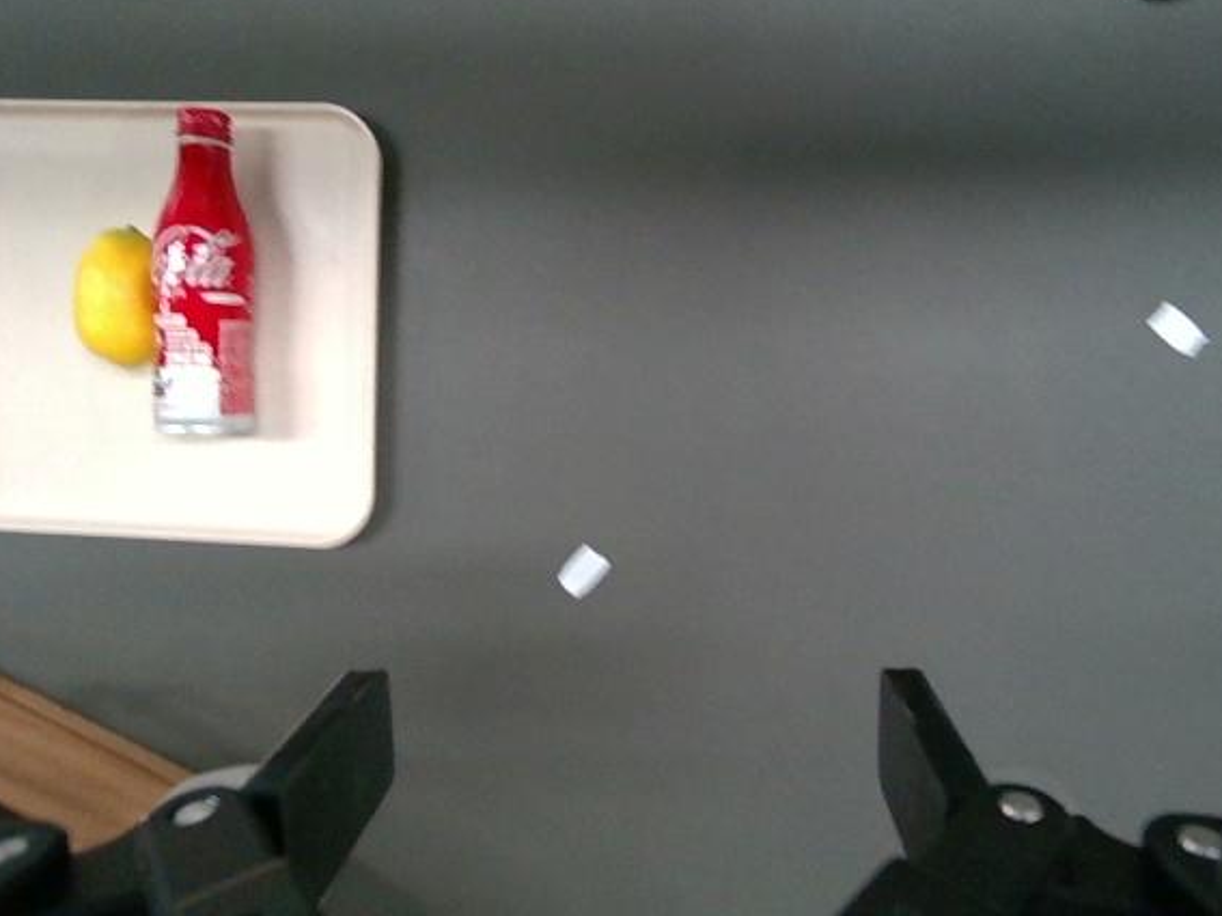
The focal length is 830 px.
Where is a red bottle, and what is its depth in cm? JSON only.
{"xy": [205, 257], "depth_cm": 46.2}
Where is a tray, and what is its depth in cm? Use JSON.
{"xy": [76, 462], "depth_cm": 51.5}
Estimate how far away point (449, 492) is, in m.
0.51
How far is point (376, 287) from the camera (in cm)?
50.5
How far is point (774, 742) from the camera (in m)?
0.50
